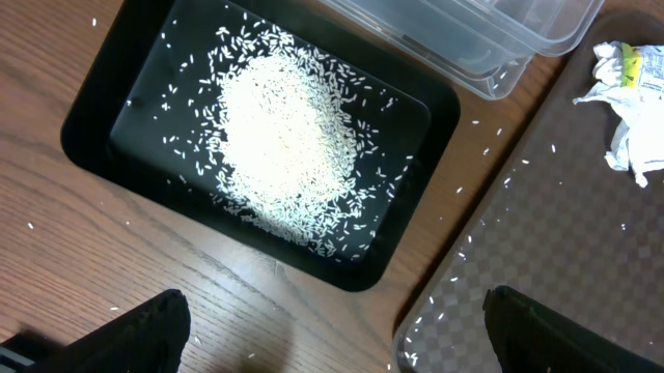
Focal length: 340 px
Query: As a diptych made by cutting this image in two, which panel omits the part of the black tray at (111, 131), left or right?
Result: Right.
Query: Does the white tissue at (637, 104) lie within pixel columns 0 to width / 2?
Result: No.
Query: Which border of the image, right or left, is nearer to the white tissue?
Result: Right.
